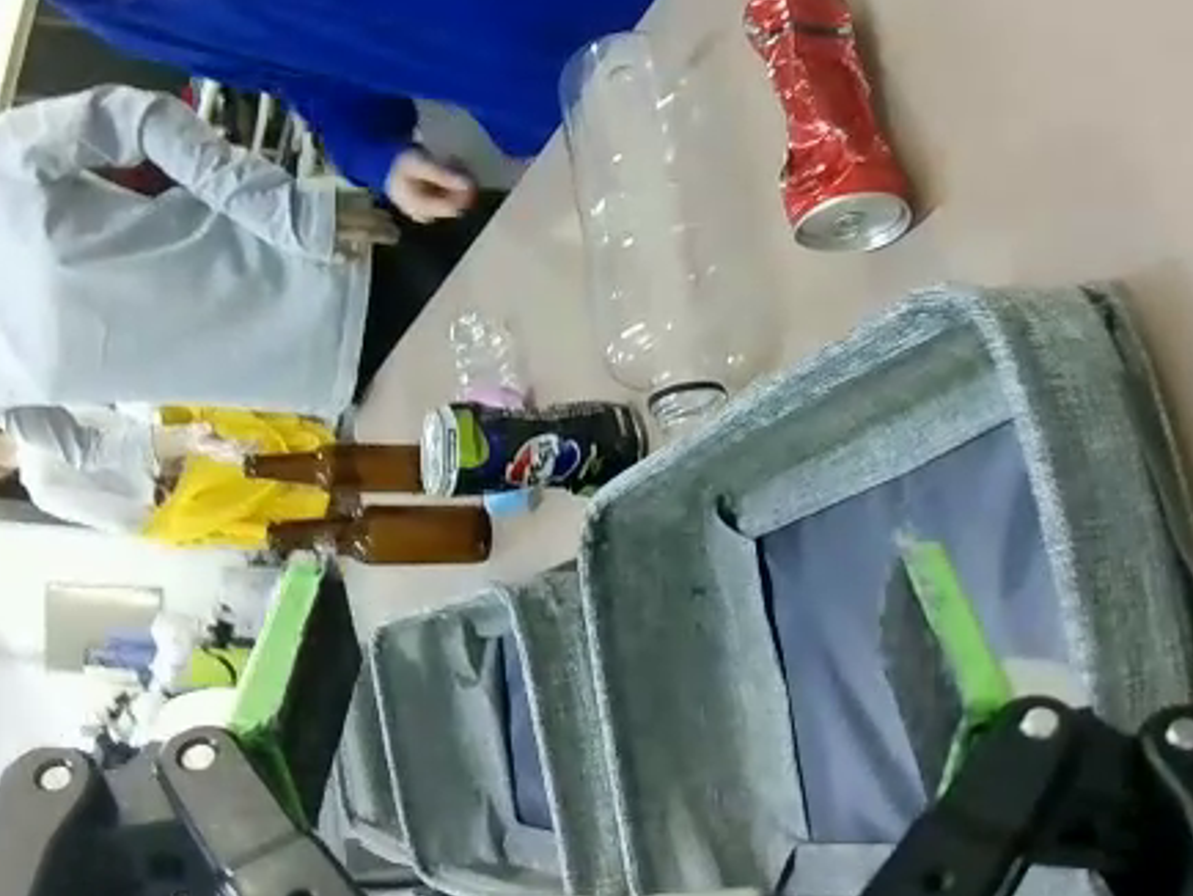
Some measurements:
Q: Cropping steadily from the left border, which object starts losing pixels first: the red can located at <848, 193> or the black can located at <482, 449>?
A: the black can
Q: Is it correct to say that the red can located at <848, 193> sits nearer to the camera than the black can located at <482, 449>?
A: yes
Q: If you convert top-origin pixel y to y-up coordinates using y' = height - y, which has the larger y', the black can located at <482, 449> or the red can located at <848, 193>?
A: the red can
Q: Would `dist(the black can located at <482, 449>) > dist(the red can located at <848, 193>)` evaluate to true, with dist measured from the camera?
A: yes
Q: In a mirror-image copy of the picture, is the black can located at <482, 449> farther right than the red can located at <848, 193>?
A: yes
